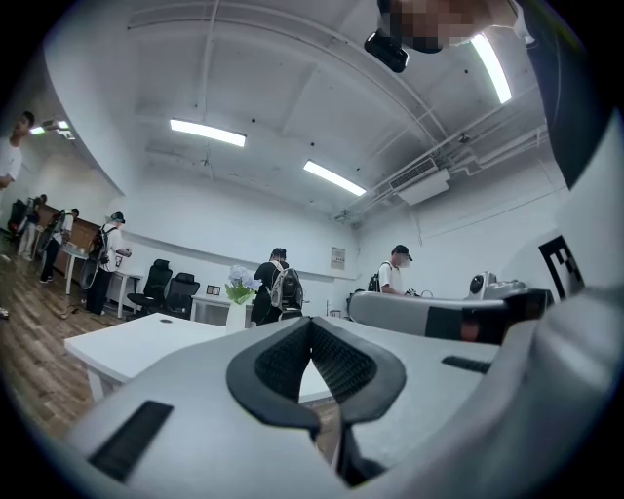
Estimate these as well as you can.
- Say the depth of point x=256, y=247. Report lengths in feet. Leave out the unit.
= 9.5
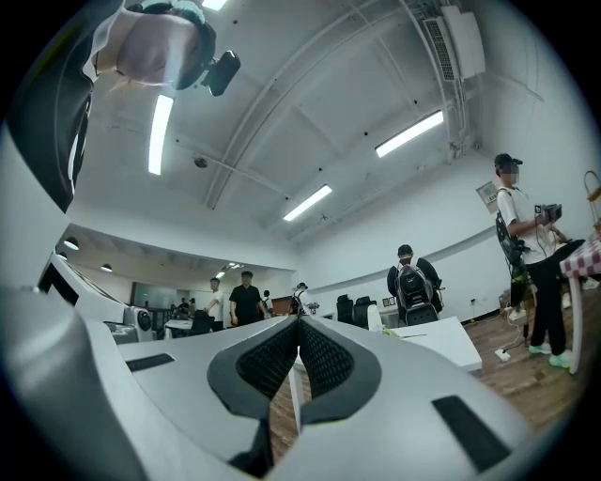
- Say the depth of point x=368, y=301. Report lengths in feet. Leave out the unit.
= 8.5
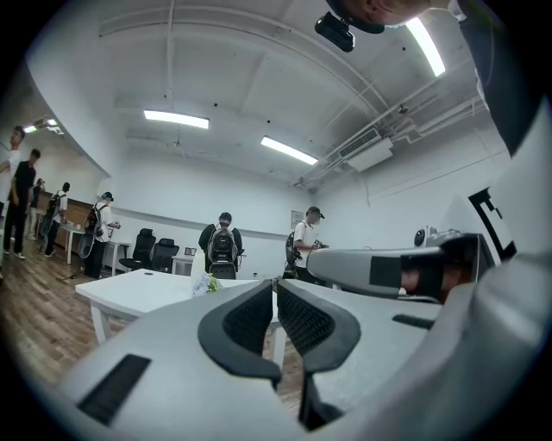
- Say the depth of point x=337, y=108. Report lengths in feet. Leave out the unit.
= 5.8
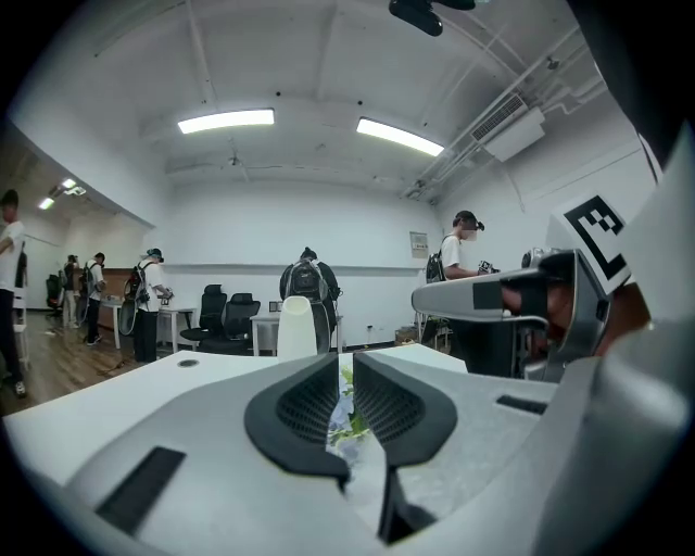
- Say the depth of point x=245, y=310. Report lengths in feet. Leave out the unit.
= 6.8
